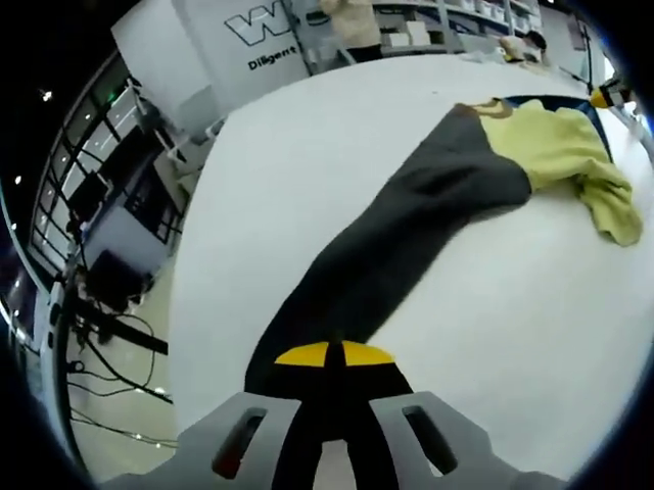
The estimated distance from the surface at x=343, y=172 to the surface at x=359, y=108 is 193mm.
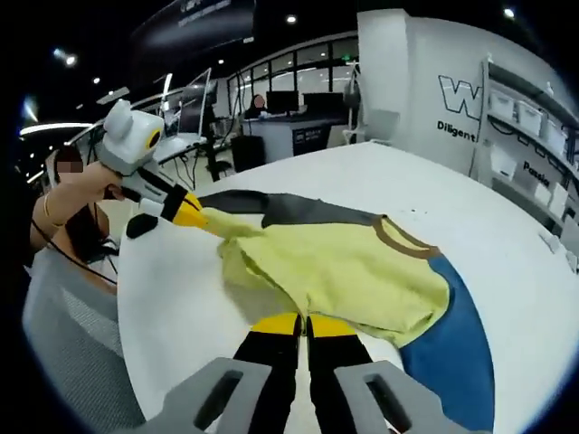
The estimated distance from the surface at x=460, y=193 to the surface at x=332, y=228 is 510mm.
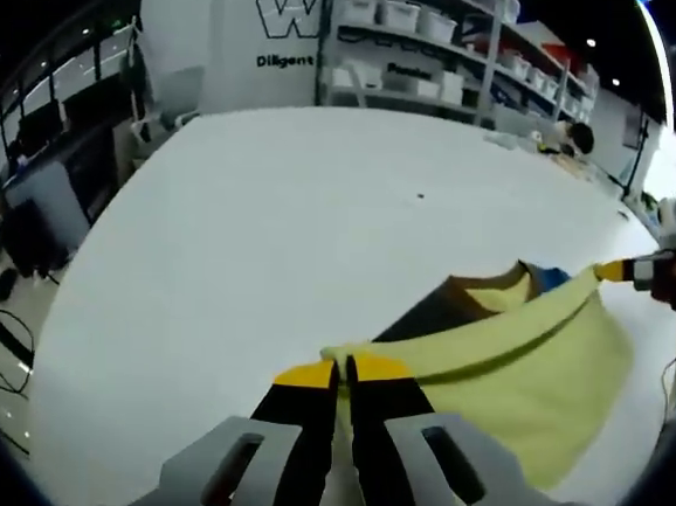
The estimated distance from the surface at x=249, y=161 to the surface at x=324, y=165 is 125mm.
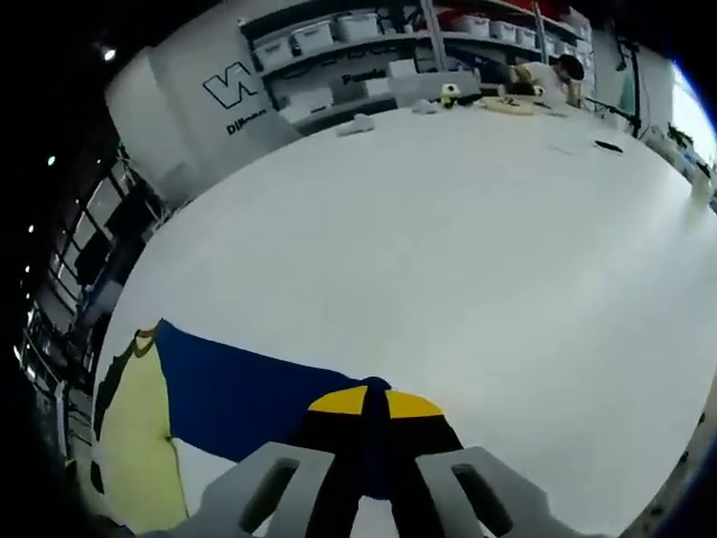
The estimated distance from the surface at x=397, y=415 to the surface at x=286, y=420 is 119mm.
